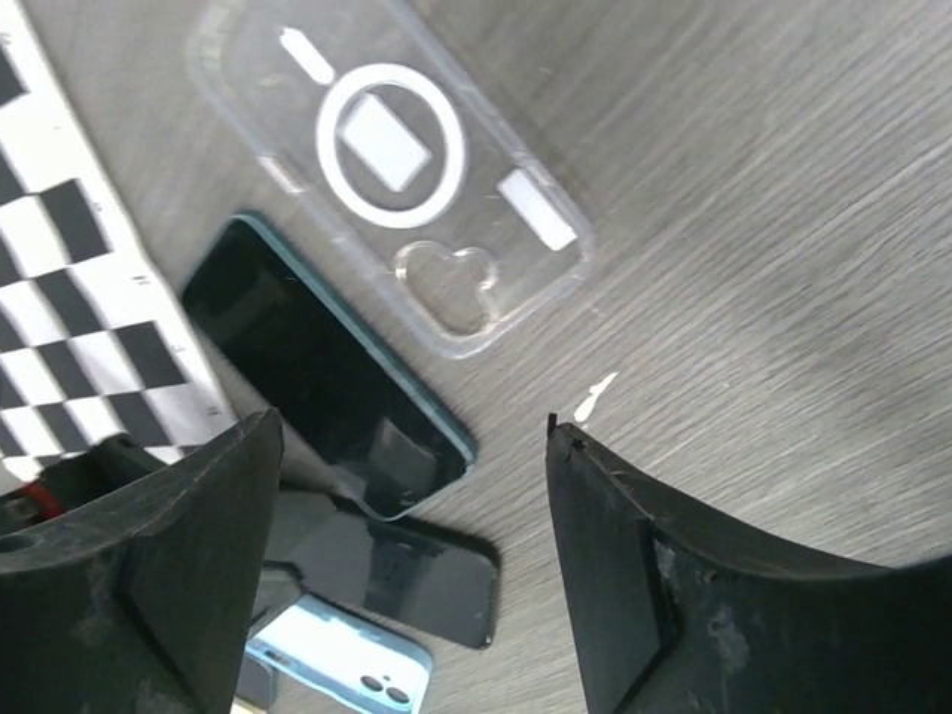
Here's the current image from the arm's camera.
### distance from fingertips to the phone case at (391,149)? [inches]
4.7 inches.

